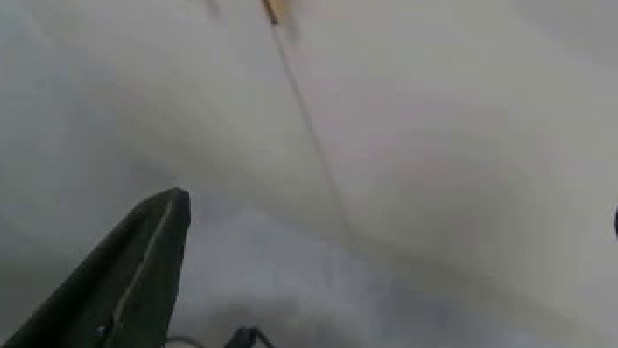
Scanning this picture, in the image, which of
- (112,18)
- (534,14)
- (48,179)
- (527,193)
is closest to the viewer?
(534,14)

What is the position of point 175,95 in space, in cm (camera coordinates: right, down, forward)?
(-14.3, -8.5, 65.0)

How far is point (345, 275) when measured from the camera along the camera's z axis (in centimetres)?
85.6

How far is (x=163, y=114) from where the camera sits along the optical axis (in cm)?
72.7

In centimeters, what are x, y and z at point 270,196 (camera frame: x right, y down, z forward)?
(-4.9, 3.1, 76.9)

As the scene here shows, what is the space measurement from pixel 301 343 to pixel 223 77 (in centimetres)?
45.2

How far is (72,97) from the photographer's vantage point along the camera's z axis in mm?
836

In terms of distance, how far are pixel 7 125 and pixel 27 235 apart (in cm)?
17.4

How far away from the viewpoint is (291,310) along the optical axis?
34.04 inches

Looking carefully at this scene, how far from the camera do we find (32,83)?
0.79m

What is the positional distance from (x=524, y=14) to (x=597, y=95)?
0.190ft

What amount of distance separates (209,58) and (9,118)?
0.39 meters

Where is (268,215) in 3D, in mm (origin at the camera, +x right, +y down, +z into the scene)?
(-57, 63, 851)

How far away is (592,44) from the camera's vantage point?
26.1cm

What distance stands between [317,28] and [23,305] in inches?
29.18

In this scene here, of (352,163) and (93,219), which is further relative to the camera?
(93,219)

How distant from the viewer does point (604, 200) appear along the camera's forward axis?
34.0 centimetres

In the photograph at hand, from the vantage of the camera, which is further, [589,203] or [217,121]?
[217,121]

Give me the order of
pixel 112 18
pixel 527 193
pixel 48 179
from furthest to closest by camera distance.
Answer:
pixel 48 179
pixel 112 18
pixel 527 193

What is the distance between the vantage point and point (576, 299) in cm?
45.9

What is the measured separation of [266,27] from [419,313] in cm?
51.1

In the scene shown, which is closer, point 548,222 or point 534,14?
point 534,14

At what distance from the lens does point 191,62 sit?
551mm
